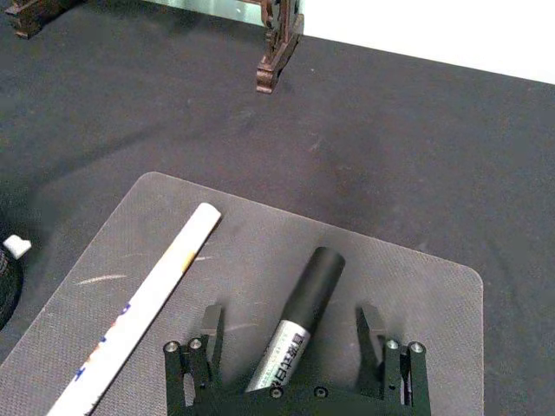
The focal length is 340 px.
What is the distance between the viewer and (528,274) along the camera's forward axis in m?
0.20

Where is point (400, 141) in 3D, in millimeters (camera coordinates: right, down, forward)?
(94, -50, 257)

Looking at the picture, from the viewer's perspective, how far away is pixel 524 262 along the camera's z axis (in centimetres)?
20.4

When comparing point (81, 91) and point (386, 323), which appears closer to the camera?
point (386, 323)

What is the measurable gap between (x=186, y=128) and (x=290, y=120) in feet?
0.27

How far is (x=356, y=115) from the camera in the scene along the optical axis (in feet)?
0.90

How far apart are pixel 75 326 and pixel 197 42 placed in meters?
0.27

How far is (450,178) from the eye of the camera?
0.24 metres

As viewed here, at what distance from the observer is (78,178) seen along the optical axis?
0.777 ft

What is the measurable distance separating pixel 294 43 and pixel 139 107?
0.15 meters

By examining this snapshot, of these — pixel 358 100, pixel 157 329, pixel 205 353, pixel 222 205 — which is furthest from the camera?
pixel 358 100

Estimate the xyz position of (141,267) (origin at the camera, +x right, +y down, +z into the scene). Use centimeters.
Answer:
(-7.8, 3.5, 19.9)

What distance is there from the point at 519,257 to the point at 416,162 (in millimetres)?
88

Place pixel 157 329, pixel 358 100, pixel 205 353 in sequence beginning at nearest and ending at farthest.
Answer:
pixel 205 353 → pixel 157 329 → pixel 358 100

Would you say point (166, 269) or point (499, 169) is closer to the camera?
point (166, 269)

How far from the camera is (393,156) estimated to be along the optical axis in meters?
0.25

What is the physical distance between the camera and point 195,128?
0.868ft

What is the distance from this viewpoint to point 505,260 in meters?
0.20

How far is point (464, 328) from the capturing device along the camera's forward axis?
18.1 centimetres

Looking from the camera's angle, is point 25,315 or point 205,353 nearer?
point 205,353

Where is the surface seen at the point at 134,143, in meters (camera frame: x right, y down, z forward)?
(-0.106, -0.049, 0.255)

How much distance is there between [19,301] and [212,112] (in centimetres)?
18.1

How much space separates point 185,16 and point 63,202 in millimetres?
239
